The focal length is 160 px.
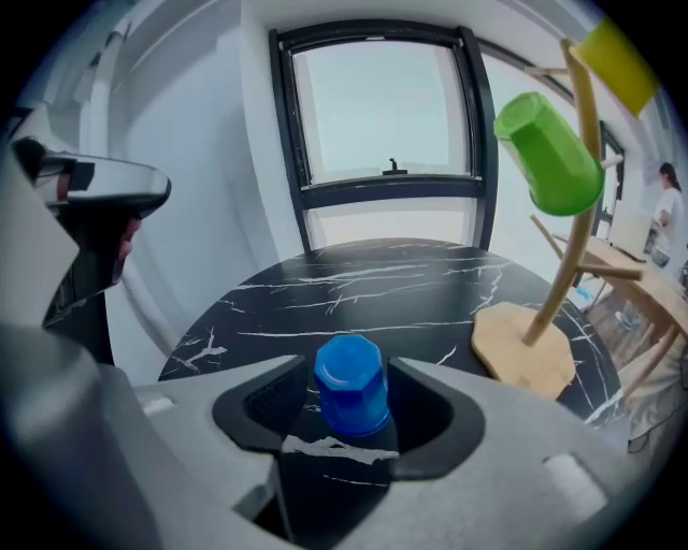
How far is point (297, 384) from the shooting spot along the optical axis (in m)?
0.088

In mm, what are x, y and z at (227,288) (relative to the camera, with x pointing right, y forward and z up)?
(-486, 582, -49)

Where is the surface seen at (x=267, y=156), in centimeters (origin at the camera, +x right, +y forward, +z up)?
(-25.7, 43.1, 39.6)

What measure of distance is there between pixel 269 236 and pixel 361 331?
41.4cm

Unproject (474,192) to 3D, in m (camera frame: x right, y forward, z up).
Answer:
(0.630, 0.615, 0.409)

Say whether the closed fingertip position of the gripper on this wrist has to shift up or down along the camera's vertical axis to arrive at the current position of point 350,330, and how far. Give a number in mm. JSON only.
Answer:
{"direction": "down", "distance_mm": 25}

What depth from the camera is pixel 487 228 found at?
2.144 feet

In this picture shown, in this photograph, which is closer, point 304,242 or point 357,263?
point 357,263

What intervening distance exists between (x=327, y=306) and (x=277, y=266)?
280 millimetres

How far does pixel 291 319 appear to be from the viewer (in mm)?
266

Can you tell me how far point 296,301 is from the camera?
310mm

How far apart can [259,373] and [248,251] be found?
0.532m

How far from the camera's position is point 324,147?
632mm

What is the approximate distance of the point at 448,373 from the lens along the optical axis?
7.1cm

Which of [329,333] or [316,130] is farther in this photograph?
[316,130]

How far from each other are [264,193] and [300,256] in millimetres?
229

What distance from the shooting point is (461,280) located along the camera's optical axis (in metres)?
0.284

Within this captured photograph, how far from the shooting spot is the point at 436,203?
0.706m

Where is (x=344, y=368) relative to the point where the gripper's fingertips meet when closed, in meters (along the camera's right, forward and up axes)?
(0.007, -0.013, -0.005)

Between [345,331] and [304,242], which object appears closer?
[345,331]

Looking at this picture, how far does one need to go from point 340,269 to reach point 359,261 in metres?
0.059

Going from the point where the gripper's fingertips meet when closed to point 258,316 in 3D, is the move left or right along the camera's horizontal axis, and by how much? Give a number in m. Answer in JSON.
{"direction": "left", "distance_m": 0.158}

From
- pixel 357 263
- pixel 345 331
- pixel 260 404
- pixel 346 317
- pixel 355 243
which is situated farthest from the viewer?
pixel 355 243

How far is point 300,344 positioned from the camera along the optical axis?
8.56 inches

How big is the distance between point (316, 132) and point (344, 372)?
2.913 ft

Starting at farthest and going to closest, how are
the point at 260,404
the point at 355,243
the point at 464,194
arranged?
the point at 464,194, the point at 355,243, the point at 260,404

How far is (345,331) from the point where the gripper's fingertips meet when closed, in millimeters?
124
